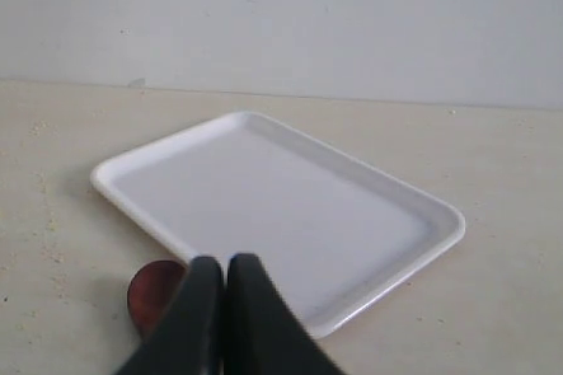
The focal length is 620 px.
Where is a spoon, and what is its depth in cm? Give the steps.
Pixel: (153, 286)
Endpoints: (133, 323), (168, 259)
Span in the image = √((168 - 133)² + (323 - 259)²) = 73 px
True span ≈ 4.5 cm
Distance from the camera = focal length × true span / span in the image = 620 × 4.5 / 73 = 38.2 cm
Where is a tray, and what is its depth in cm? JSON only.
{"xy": [238, 183], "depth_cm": 53.1}
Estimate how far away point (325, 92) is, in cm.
68.7
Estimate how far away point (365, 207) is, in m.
0.501
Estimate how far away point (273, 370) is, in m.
0.078
